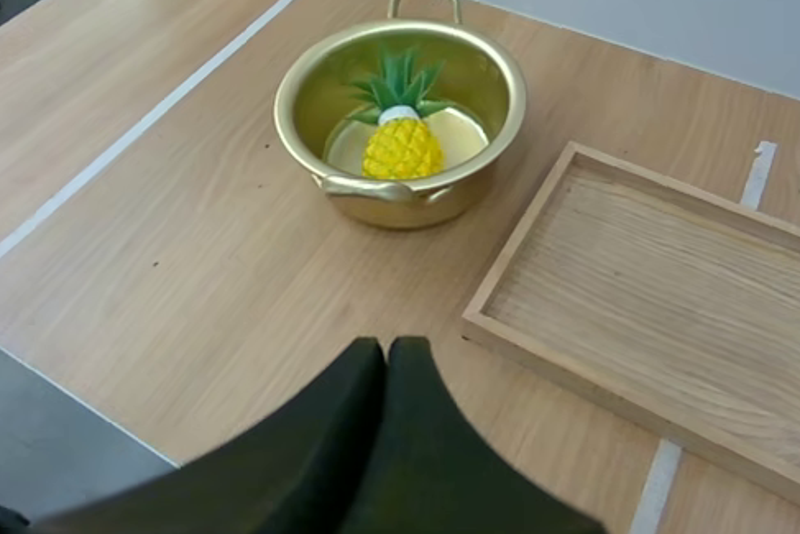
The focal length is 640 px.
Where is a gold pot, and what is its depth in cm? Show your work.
Position in the image: (480, 79)
Opposite edges: (340, 33), (479, 197)
Span in pixels = sqrt((479 - 340)**2 + (197 - 33)**2) = 215 px
Actual span ~ 15.9 cm
Distance from the camera = focal length * actual span / span in pixels = 640 * 15.9 / 215 = 47.3 cm
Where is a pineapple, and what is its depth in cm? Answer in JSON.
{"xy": [403, 151], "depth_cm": 41.0}
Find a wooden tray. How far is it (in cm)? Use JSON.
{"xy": [794, 357], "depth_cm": 36.8}
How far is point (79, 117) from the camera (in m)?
0.518
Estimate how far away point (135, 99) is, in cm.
52.9
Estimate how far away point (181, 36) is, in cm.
58.0
